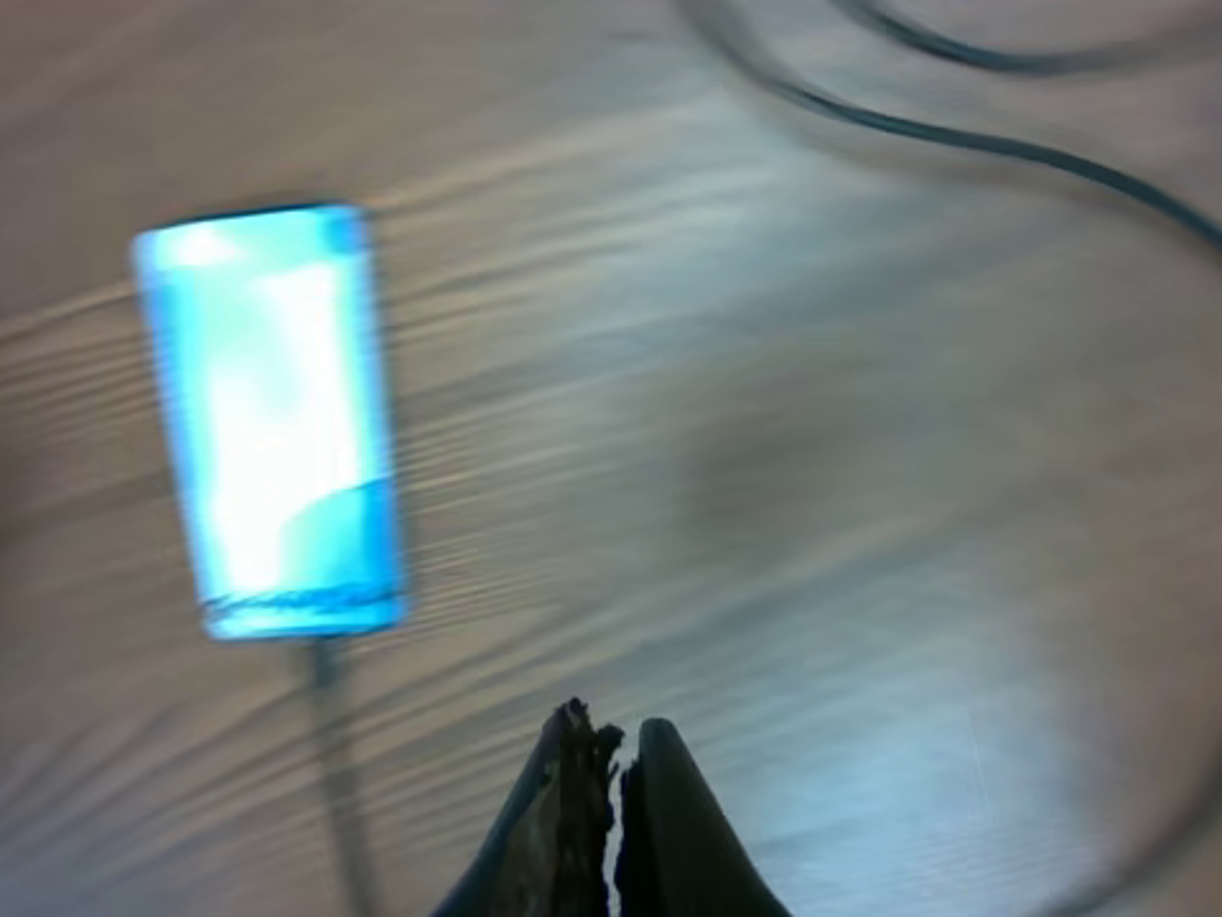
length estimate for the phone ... 159 millimeters
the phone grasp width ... 88 millimeters
